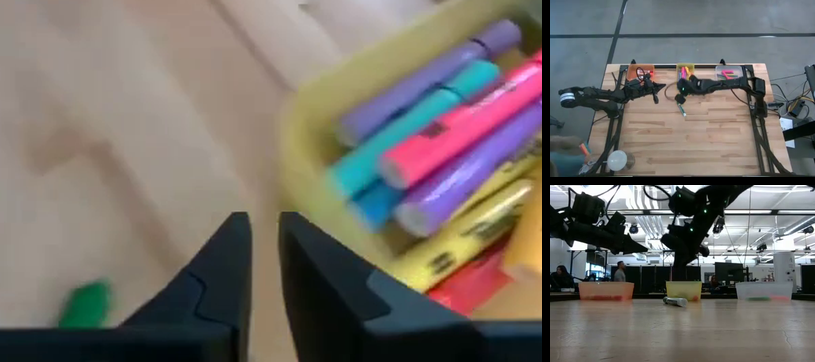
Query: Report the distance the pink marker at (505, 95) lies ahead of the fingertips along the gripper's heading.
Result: 10.2 cm
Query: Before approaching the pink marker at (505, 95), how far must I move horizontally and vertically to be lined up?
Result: right: 11.4 cm / up: 1.2 cm
